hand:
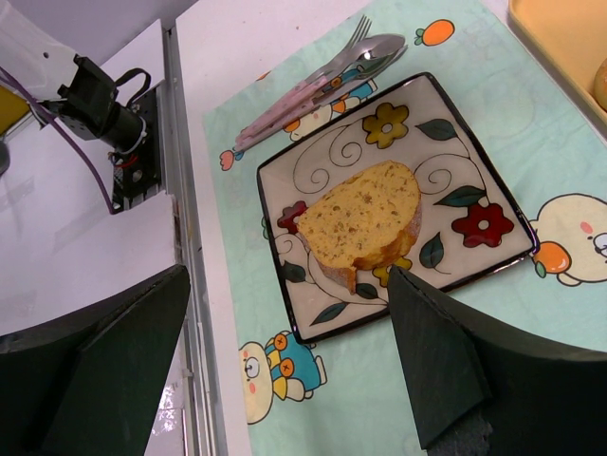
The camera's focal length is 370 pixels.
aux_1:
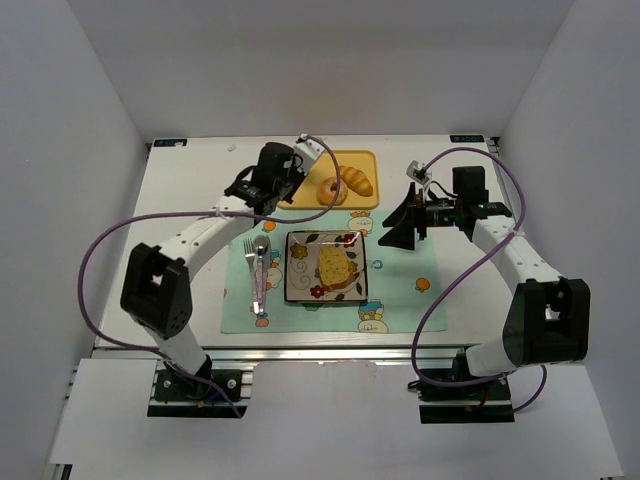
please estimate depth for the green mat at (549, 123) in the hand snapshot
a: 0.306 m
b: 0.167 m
a
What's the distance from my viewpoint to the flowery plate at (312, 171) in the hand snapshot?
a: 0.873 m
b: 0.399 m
b
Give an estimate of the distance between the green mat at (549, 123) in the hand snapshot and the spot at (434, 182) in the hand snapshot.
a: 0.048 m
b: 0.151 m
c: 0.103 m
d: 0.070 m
c
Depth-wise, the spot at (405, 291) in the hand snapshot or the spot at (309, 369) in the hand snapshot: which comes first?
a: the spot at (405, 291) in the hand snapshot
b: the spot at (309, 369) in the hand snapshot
a
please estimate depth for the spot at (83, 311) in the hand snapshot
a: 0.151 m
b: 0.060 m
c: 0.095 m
c
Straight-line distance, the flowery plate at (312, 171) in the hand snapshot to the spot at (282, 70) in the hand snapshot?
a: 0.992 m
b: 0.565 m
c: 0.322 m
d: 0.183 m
d
